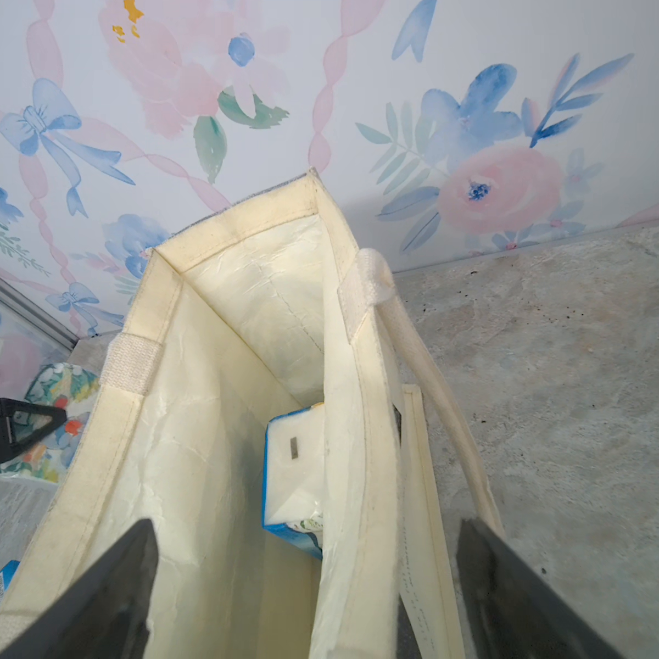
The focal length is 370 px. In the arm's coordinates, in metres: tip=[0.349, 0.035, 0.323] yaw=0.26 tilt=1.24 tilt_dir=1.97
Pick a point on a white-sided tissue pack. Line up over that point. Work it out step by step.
White-sided tissue pack: pixel (292, 492)
Spot straight below the gripper: (372, 583)
Error right in the image: about -0.098 m
Error up in the image: about 0.089 m
Image right, in the arm's axes = (cos(yaw), sin(yaw)) = (cos(0.26), sin(0.26)) = (0.966, 0.257)
Image up, in the arm's axes = (-sin(yaw), cos(yaw)) = (-0.257, 0.966)
Move = error right * image right + error up * image up = -0.098 * (0.966, 0.257) + 0.089 * (-0.257, 0.966) = (-0.118, 0.061) m
Goal = tip + move = (0.349, 0.035) + (-0.118, 0.061) = (0.231, 0.096) m
Length of the move = sqrt((-0.118)^2 + 0.061^2) = 0.133 m
Already lined up (within 0.02 m)? 0.133 >= 0.02, so no
